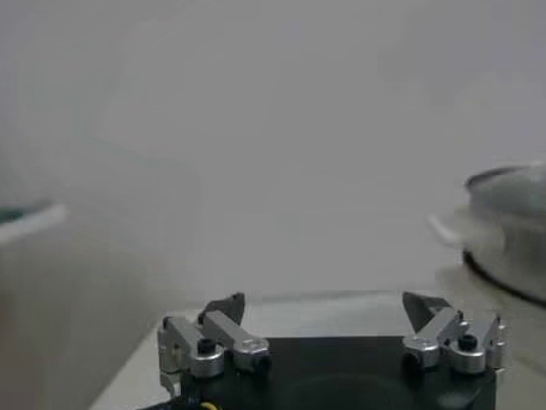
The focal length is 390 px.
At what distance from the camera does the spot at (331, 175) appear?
Approx. 24.9 inches.

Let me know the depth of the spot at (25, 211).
Approx. 20.4 inches.

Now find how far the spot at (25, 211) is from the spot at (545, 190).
Approx. 23.9 inches.

